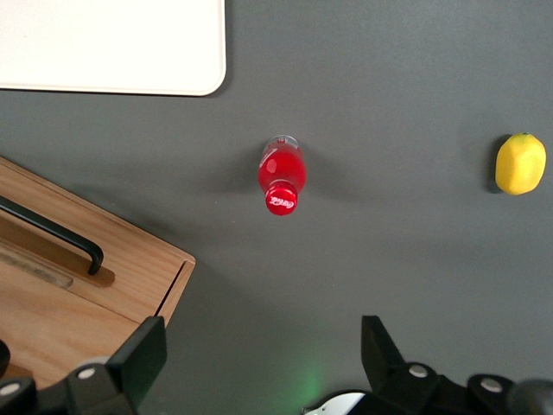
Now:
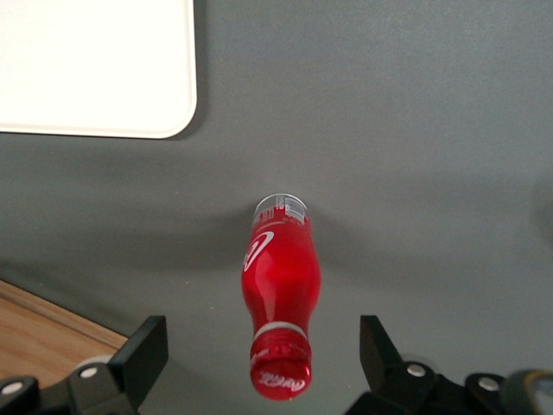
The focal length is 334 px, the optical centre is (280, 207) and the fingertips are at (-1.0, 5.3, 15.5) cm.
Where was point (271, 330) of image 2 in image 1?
[275, 182]
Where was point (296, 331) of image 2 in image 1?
[291, 183]
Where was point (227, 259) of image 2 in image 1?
[246, 184]
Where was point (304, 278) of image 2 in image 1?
[295, 167]
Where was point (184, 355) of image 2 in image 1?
[212, 259]
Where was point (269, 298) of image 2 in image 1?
[274, 172]
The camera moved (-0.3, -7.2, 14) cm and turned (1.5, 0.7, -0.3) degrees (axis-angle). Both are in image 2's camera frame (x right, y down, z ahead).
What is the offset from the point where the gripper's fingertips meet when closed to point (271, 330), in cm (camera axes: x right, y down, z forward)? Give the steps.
In image 1: (275, 182)
Lens distortion: small
Without the rotation = (275, 182) rotated by (-1.5, -0.7, 0.3) degrees = (271, 191)
Disparity in y = 191 - 330 = -139 px
Pixels from centre = 191 - 207 = -16 px
Depth = (focal length * move down - pixels from centre * move ahead) / disparity = (334 * (-7.2) - (-16) * 14) / (-139) = (-2404.8 - (-224)) / (-139) = -2180.8 / (-139) = 15.7 cm
Right of the camera = (x - centre x) * depth / focal length = (271 - 280) * 15.7 / 334 = -0.4 cm
Down from the camera = (y - centre y) * depth / focal length = (330 - 207) * 15.7 / 334 = 5.8 cm
From the fingertips = (right, down, depth) - fingertips = (-0.4, 5.8, 15.7) - (-1.0, 5.3, 15.5) = (0.6, 0.5, 0.2) cm
Between the fingers? yes
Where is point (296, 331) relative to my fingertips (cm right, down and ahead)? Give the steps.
In image 1: (291, 183)
Lens distortion: small
Without the rotation = (291, 183) rotated by (-1.5, -0.7, 0.3) degrees = (287, 192)
Disparity in y = 192 - 331 = -139 px
Pixels from centre = 192 - 207 = -15 px
Depth = (focal length * move down - pixels from centre * move ahead) / disparity = (334 * (-7.2) - (-15) * 14) / (-139) = (-2404.8 - (-210)) / (-139) = -2194.8 / (-139) = 15.8 cm
Right of the camera = (x - centre x) * depth / focal length = (296 - 280) * 15.8 / 334 = 0.8 cm
Down from the camera = (y - centre y) * depth / focal length = (331 - 207) * 15.8 / 334 = 5.9 cm
From the fingertips = (right, down, depth) - fingertips = (0.8, 5.9, 15.8) - (-1.0, 5.3, 15.5) = (1.8, 0.6, 0.3) cm
Between the fingers? yes
